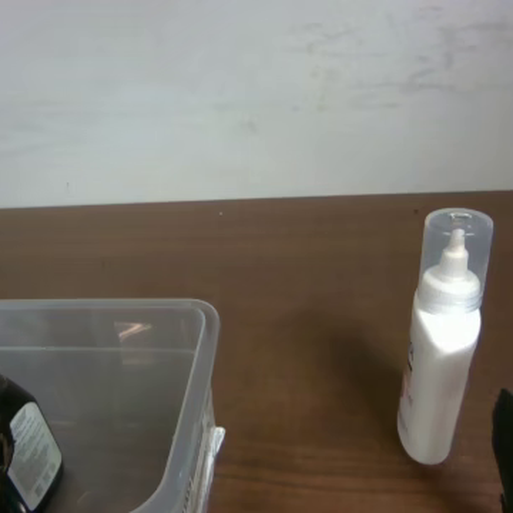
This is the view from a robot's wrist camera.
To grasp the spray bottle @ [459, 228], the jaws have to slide right.
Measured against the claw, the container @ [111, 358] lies left.
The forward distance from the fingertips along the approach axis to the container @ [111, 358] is 18 cm.
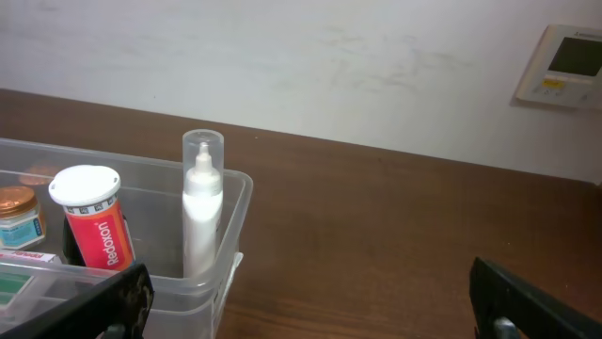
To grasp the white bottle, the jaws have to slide left.
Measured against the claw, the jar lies left.
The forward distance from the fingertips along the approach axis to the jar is 16 cm.
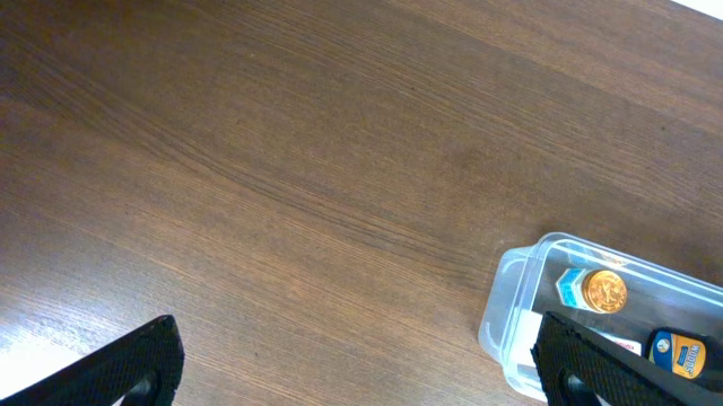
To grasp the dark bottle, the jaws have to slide right.
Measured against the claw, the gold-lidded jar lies right.
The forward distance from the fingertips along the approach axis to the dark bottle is 19 cm.
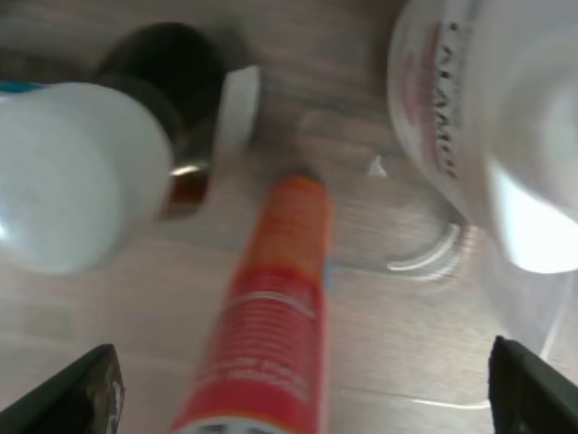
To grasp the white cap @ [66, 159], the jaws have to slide left.
